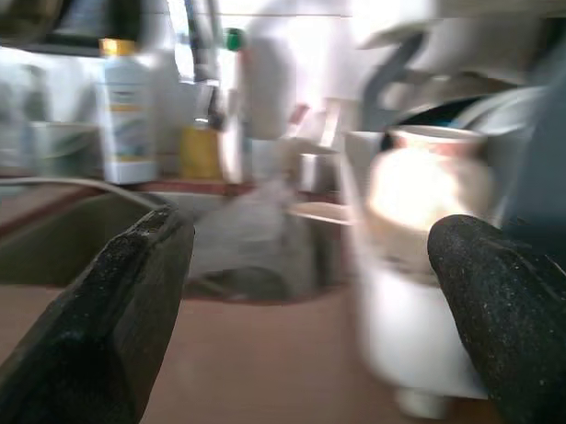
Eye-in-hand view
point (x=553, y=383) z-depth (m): 0.058
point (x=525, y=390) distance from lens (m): 0.064
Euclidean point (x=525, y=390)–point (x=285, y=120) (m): 0.587
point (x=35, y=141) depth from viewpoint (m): 0.581
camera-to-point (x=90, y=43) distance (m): 0.591
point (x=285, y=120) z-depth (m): 0.620
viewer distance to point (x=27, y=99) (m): 0.588
